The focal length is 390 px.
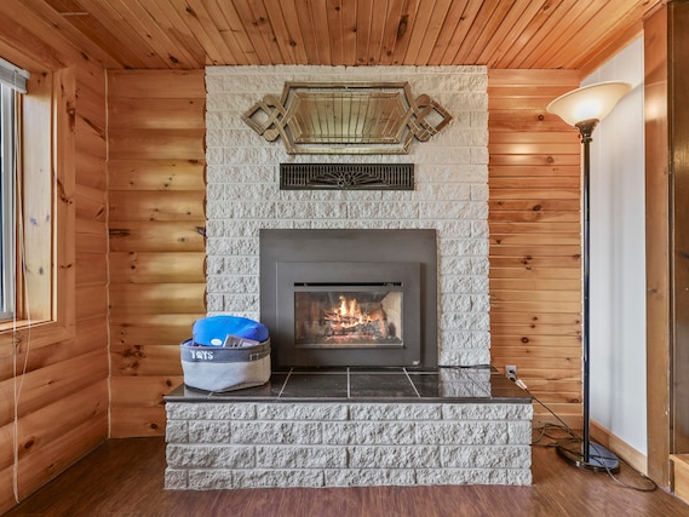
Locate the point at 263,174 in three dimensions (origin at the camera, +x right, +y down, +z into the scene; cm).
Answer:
(-48, -49, 228)

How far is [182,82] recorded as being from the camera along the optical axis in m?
2.32

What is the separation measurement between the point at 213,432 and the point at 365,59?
2117 millimetres

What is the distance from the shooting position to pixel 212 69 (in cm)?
228

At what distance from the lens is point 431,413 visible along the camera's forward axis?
5.88ft

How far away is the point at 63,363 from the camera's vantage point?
1955 mm

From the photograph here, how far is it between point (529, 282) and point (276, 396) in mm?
1662

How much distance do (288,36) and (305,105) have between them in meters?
0.38

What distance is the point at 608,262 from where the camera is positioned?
85.6 inches

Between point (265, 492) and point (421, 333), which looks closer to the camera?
point (265, 492)

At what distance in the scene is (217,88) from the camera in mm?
2284

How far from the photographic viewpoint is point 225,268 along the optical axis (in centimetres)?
228

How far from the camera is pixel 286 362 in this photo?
7.29ft

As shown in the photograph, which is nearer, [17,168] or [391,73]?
[17,168]

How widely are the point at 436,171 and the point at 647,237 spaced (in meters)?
1.09

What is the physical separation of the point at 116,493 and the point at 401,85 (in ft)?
8.34

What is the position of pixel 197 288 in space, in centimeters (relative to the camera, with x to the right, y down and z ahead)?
(-89, 18, 234)

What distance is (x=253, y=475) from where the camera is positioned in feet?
5.81

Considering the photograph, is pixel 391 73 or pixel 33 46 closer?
pixel 33 46

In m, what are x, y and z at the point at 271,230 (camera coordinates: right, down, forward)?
(-0.43, -0.16, 2.27)

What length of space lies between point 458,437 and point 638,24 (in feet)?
7.23
